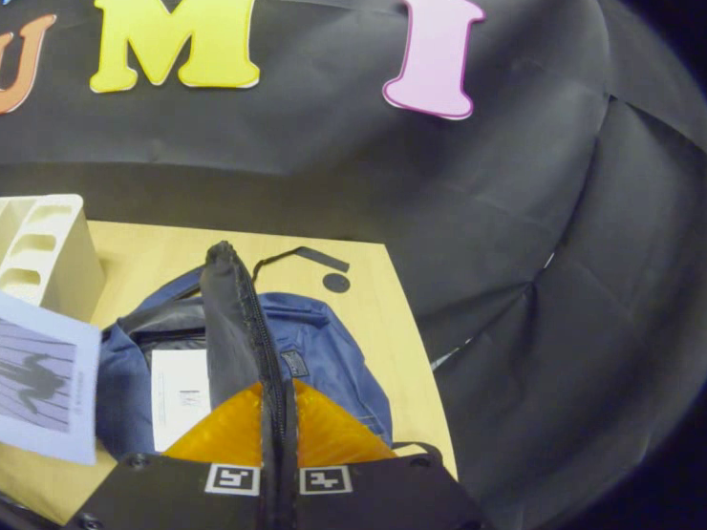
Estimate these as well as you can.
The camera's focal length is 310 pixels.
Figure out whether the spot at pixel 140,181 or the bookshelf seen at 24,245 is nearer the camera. The bookshelf seen at 24,245 is in front.
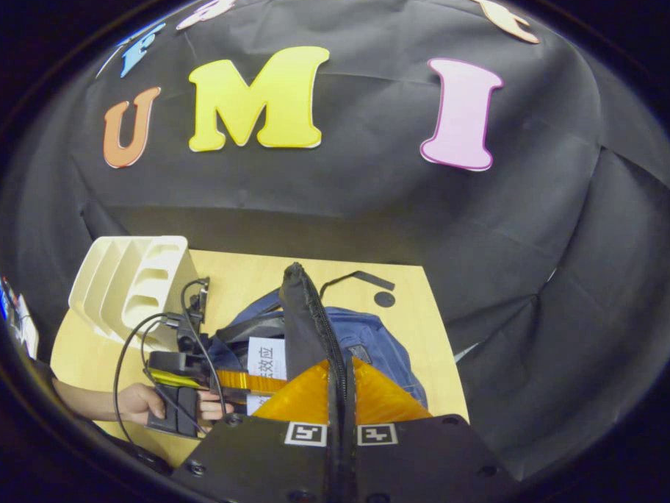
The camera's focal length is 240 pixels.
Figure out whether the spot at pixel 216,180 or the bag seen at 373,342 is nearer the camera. The bag seen at 373,342 is in front.
